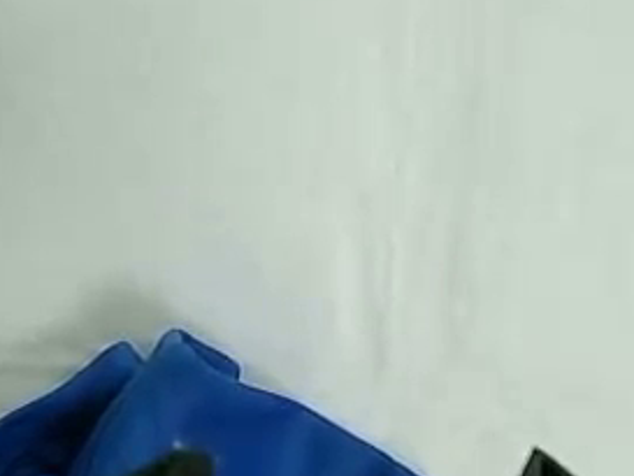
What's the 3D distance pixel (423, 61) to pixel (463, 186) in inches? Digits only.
1.3
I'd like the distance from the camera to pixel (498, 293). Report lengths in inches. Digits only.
10.3
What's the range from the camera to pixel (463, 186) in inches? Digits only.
10.4
